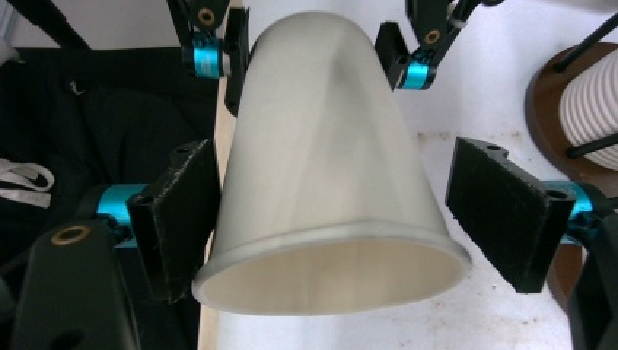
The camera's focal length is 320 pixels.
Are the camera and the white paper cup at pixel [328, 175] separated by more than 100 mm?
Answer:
No.
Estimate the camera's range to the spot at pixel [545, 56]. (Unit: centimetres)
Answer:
24.2 cm.
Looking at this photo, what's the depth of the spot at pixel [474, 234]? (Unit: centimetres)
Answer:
9.6 cm.
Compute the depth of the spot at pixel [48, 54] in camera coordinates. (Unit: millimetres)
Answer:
457 mm.
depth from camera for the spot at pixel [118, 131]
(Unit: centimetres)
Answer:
37.3 cm.
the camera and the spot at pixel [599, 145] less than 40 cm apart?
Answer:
Yes.
